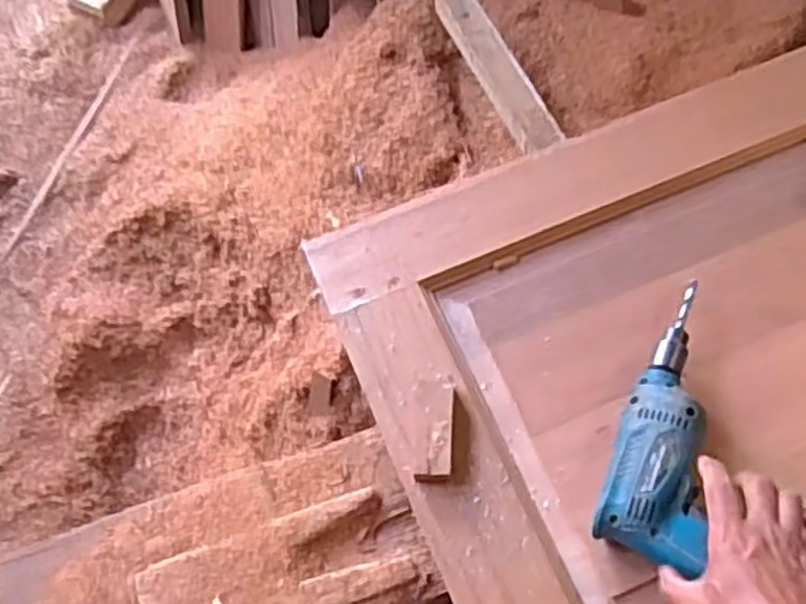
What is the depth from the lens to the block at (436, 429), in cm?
75.6
